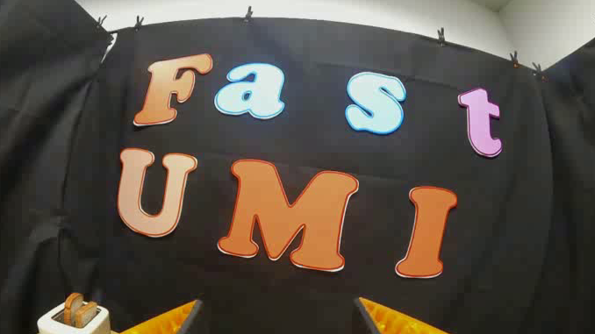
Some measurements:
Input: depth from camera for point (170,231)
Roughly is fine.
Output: 800 mm
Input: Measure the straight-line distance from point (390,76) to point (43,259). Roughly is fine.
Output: 1426 mm
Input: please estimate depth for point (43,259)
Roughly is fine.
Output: 671 mm
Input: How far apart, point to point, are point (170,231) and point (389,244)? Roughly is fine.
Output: 650 mm
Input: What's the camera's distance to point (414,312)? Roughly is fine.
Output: 699 mm
